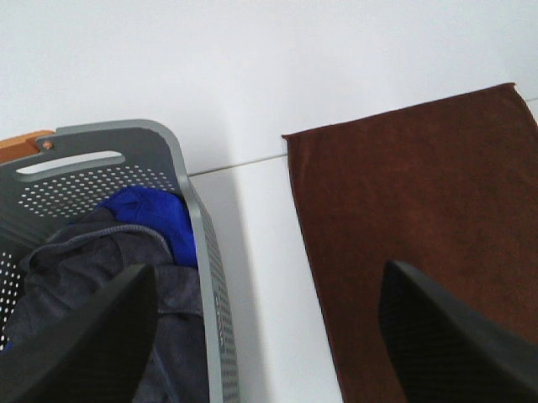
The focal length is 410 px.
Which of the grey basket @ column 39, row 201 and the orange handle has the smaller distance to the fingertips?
the orange handle
